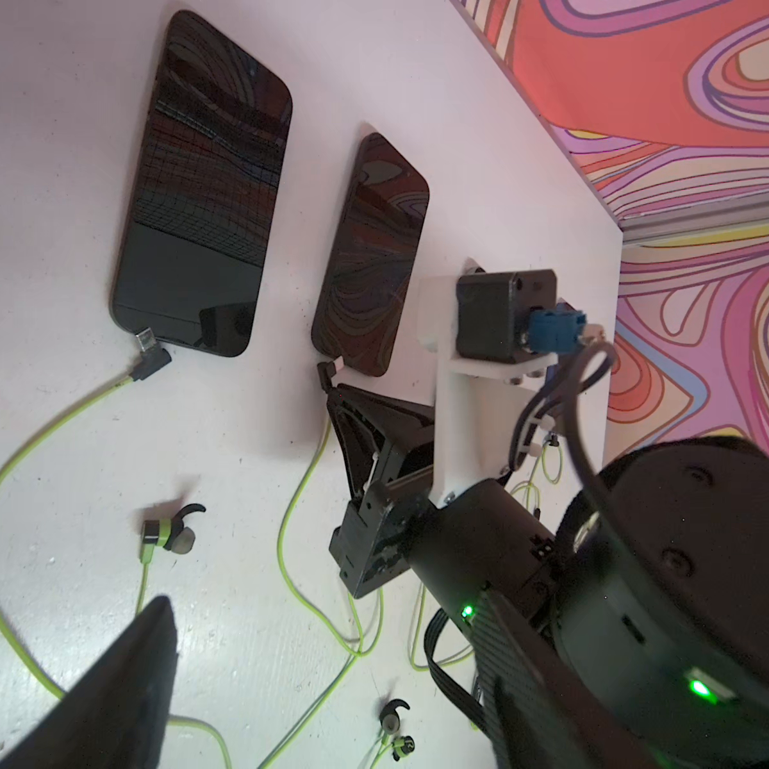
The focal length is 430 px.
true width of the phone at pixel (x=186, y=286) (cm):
7.2
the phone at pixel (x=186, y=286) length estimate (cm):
14.8
